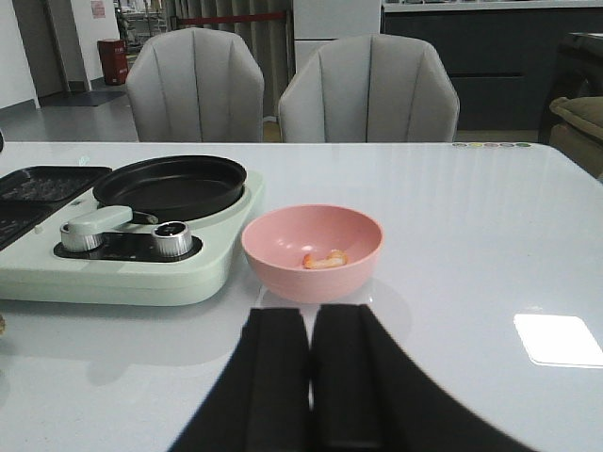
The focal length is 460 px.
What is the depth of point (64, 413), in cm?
32.4
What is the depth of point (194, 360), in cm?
36.9
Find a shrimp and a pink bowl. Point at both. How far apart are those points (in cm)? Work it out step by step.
Shrimp: pixel (335, 258), depth ≈ 45.1 cm
Pink bowl: pixel (277, 240), depth ≈ 47.1 cm
Gap in the image plane ≈ 6.0 cm
Depth gap = 47.1 - 45.1 = 2.0 cm
Total distance = √(gap in the image plane² + depth gap²) = √(6.0² + 2.0²) = 6.3 cm
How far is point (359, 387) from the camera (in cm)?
8.4
